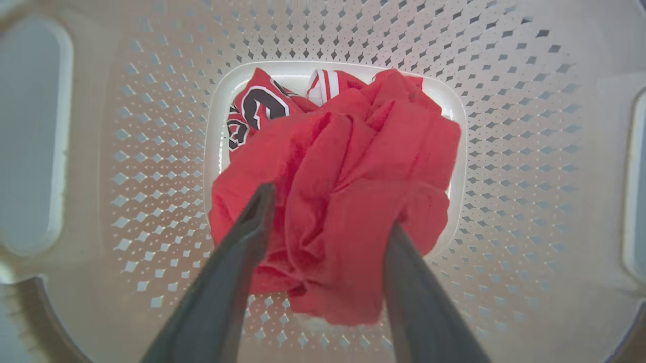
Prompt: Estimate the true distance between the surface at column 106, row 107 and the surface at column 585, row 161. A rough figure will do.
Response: around 0.29 m

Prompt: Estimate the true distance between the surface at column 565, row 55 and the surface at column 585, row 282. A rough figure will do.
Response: around 0.14 m

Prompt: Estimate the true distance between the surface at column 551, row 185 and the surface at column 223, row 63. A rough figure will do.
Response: around 0.27 m

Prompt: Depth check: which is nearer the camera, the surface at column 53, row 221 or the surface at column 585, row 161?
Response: the surface at column 53, row 221

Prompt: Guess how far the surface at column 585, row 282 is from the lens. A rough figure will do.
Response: around 0.14 m

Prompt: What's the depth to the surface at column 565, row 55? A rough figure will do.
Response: around 0.15 m

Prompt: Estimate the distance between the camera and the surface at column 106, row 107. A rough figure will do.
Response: around 0.13 m

